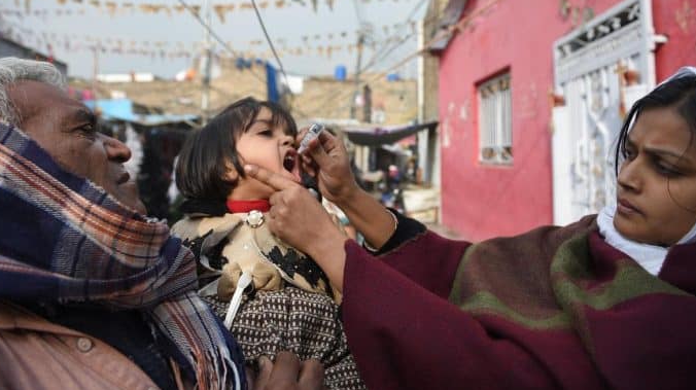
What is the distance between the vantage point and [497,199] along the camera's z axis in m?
7.06

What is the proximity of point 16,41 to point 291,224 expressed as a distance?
10488 millimetres

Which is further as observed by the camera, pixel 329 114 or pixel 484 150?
pixel 329 114

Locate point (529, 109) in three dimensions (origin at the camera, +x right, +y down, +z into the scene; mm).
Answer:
(2334, -1098, 5920)

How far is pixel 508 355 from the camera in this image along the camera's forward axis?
97cm

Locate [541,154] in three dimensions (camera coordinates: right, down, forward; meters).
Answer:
(2.40, -0.50, 5.72)

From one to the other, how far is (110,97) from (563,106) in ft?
88.1

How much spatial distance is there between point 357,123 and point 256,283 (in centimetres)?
1495

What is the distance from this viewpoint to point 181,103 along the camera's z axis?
2535cm

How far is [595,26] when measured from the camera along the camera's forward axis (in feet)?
14.2

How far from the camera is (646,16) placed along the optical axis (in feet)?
11.3

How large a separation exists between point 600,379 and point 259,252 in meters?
0.91

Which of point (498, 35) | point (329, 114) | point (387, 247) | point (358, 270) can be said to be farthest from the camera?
point (329, 114)

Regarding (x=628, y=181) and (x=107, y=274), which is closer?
(x=107, y=274)

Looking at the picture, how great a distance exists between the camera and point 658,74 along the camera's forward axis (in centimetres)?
348

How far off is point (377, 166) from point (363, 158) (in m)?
0.99

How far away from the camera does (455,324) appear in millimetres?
989

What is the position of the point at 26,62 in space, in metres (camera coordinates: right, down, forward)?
(-0.69, -0.28, 0.98)

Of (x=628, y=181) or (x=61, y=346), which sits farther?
(x=628, y=181)

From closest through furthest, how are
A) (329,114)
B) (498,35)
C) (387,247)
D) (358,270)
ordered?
(358,270), (387,247), (498,35), (329,114)

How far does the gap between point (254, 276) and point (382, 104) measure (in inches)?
1104

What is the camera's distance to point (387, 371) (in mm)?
1039

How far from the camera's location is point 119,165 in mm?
1049
